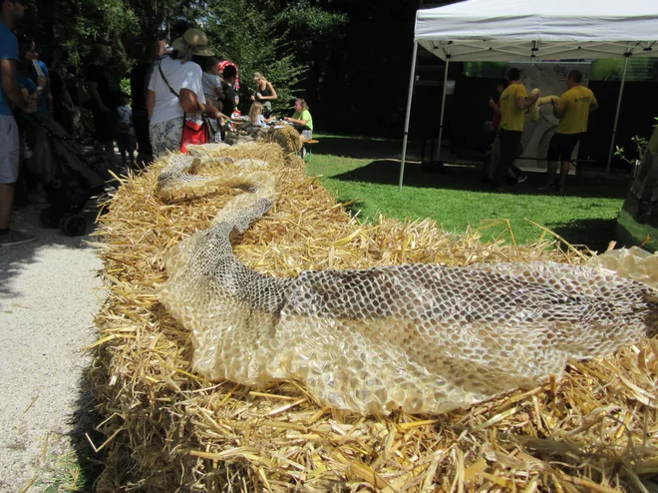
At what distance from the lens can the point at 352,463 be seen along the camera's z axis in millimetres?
1125

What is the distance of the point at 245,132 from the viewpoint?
8523mm

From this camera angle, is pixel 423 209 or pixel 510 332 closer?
pixel 510 332

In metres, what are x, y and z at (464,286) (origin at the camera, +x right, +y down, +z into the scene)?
(0.45, 0.13, 1.53)

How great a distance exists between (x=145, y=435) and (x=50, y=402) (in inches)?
68.3

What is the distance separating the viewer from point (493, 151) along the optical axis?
403 inches

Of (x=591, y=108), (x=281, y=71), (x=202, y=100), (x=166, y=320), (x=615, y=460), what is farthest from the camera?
(x=281, y=71)

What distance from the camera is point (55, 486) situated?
7.64 feet

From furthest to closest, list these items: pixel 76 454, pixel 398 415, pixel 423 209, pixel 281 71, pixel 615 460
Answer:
pixel 281 71 > pixel 423 209 > pixel 76 454 > pixel 398 415 > pixel 615 460

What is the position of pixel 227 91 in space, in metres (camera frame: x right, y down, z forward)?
(-1.81, -2.77, 8.18)

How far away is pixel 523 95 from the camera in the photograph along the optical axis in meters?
8.97

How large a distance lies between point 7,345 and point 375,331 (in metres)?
3.30

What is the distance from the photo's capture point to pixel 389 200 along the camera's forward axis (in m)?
8.21

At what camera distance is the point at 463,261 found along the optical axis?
85.3 inches

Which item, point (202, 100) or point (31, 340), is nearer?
point (31, 340)

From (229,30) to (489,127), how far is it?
1390cm

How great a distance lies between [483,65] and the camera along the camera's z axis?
14.5 meters

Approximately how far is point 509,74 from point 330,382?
9608 mm

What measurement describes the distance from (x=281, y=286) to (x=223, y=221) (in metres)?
0.97

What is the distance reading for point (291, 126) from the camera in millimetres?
10680

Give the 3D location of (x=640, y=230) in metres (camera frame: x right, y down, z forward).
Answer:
(3.27, -0.17, 4.81)

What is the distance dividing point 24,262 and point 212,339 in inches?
177
